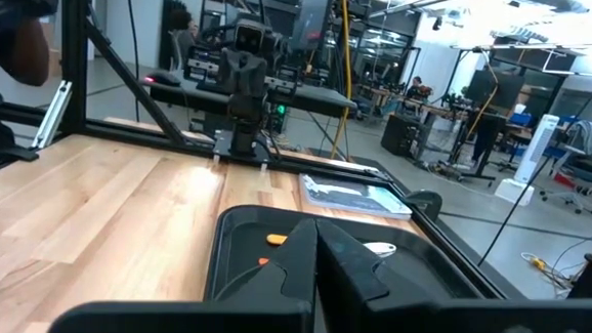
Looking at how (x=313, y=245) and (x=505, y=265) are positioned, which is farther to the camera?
(x=505, y=265)

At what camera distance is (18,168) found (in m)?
0.522

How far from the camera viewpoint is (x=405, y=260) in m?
0.539

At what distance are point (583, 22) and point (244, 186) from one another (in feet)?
20.975

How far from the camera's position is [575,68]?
5.084 metres

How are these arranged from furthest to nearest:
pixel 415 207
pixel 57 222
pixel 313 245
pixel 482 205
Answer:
pixel 482 205, pixel 415 207, pixel 57 222, pixel 313 245

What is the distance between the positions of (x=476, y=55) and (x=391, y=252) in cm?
590.1

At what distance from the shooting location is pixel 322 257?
9.5 cm

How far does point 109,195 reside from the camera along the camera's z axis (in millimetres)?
514

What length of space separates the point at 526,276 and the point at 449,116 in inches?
122.43

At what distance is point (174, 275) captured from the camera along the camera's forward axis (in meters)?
0.376

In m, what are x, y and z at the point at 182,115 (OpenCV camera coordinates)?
(-0.435, -0.196, 1.259)

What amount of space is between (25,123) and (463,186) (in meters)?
5.098

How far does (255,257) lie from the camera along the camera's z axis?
17.62 inches

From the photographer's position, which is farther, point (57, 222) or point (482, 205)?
point (482, 205)

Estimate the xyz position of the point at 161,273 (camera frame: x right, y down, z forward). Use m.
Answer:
(-0.155, 0.123, 0.373)

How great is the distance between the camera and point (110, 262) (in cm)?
36.9

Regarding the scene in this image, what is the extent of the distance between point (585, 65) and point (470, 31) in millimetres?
1676

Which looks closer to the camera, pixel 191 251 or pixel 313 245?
pixel 313 245

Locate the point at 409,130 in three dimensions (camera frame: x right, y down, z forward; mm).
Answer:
(1824, -577, 5405)

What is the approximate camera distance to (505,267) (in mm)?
2652

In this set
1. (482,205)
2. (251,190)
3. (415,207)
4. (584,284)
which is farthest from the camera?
(482,205)

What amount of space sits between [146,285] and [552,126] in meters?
5.518
